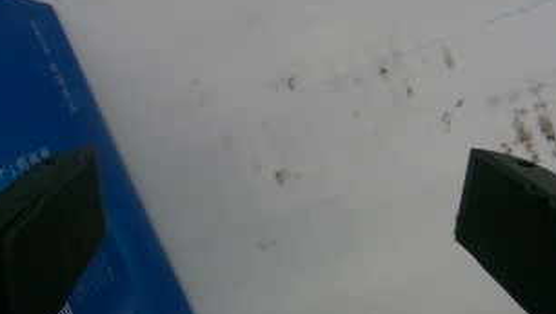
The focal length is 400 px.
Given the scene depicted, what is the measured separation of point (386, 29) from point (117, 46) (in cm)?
14.0

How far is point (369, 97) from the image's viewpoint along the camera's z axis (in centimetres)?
20.7

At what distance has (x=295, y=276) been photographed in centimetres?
23.3

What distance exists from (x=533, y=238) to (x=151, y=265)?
181 mm

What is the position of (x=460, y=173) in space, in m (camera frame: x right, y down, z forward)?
(0.095, 0.008, 0.217)

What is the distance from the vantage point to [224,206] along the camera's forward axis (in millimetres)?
223

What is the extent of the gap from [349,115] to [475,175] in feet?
0.396

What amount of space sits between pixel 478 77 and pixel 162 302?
199 millimetres

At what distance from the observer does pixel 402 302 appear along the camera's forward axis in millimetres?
237

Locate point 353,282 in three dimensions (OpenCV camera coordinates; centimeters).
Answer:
(4.2, 7.1, 23.4)

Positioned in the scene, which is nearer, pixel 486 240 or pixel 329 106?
pixel 486 240

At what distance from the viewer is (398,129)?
0.693 ft

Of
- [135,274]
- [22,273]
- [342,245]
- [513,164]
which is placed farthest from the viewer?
[342,245]

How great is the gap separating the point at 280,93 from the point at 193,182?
0.228 feet

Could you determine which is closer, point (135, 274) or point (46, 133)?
point (46, 133)

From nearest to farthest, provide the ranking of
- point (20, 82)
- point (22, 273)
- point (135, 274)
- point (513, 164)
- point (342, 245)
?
point (22, 273) → point (513, 164) → point (20, 82) → point (135, 274) → point (342, 245)

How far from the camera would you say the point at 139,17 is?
0.198m

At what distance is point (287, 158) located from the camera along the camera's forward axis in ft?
0.707

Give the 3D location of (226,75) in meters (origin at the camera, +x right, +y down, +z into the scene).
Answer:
(-0.028, -0.043, 0.205)

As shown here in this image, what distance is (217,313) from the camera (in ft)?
0.788

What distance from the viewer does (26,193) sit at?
0.068m

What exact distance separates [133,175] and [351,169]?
0.399ft

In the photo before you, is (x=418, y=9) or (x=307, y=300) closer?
(x=418, y=9)
